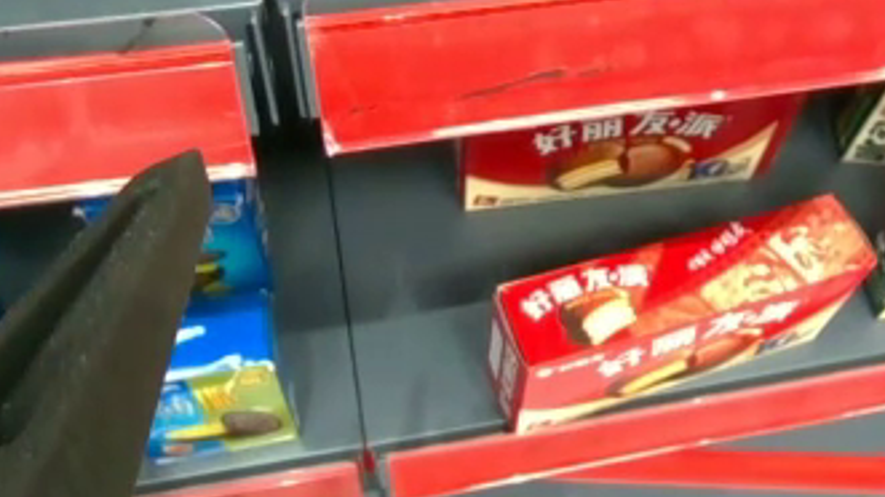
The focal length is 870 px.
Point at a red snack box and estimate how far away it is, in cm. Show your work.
Position in the image: (637, 319)
Edge pixels: (491, 364), (875, 258)
Size in pixels = sqrt((875 - 491)^2 + (364 - 258)^2) = 398 px
Real size ≈ 24.9 cm
Distance from the camera = focal length * real size / size in pixels = 870 * 24.9 / 398 = 54.4 cm
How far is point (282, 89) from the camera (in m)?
0.259
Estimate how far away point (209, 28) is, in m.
0.238
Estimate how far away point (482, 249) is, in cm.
64.3
